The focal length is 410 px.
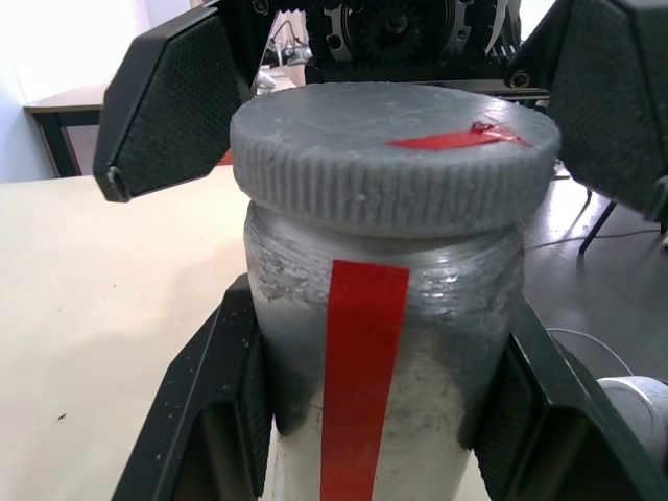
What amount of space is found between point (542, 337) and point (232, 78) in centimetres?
7.9

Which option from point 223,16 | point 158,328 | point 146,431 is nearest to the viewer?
point 146,431

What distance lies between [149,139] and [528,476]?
80 mm

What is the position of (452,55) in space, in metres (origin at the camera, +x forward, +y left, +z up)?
(0.118, -0.035, 0.057)

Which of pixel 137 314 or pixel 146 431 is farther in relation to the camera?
pixel 137 314

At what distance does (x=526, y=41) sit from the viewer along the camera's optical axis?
0.099 m

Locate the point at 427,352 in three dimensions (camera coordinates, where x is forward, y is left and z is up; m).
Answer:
(0.057, -0.013, -0.014)

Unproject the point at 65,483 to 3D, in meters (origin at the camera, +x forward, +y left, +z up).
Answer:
(0.173, 0.114, -0.099)

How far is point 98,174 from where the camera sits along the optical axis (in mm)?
62

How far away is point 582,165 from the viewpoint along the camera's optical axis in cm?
7.4

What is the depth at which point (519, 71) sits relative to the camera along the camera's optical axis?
102mm

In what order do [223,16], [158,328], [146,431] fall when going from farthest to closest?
1. [158,328]
2. [223,16]
3. [146,431]

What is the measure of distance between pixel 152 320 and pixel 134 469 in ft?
0.766

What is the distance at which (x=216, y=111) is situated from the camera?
3.35 inches

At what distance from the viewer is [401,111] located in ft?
0.216

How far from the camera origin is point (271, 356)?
0.067 meters

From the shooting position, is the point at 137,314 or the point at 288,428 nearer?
the point at 288,428

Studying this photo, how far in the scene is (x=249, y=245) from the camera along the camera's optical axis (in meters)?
0.063

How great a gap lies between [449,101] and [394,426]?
0.055 metres

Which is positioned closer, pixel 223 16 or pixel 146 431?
pixel 146 431

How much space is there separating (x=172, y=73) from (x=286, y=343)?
0.049 meters

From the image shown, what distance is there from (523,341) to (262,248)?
1.70 inches

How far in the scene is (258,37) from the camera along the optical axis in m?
0.098
